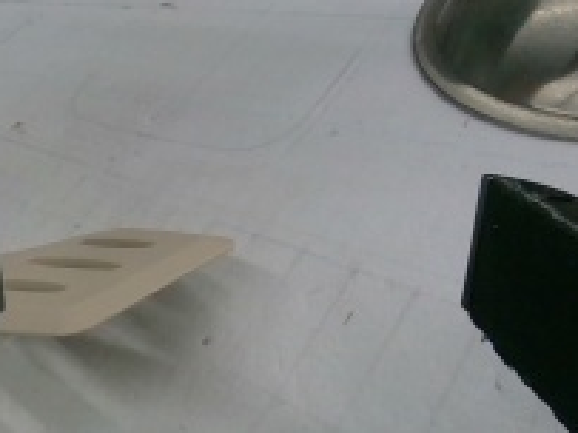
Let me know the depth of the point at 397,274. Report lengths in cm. Roughly 19.7 centimetres.
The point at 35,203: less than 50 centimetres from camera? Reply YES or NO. YES
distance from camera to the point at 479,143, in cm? Around 22.4 centimetres.
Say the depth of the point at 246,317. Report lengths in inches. It's about 7.8 inches away.
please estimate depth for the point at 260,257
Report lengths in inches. Looks like 8.4 inches.
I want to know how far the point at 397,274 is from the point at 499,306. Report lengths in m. Somewhere around 0.097 metres.
